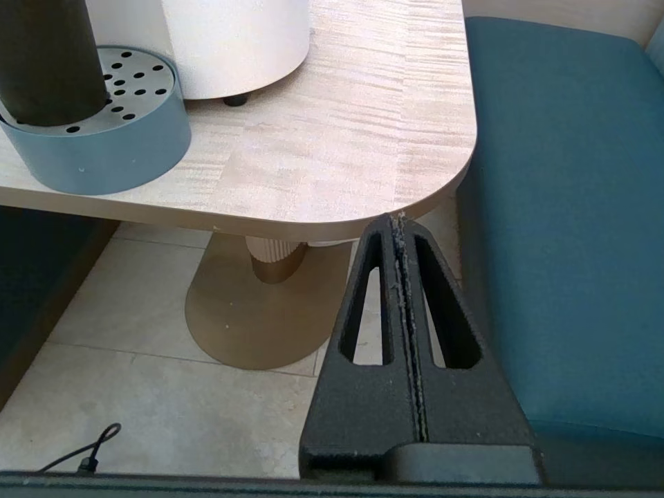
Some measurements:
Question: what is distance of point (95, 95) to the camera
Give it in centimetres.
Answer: 29.2 cm

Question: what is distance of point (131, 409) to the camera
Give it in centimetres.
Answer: 88.3 cm

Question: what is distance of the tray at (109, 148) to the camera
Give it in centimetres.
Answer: 28.8 cm

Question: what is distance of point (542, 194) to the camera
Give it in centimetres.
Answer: 68.9 cm

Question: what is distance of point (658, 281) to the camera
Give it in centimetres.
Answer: 58.1 cm

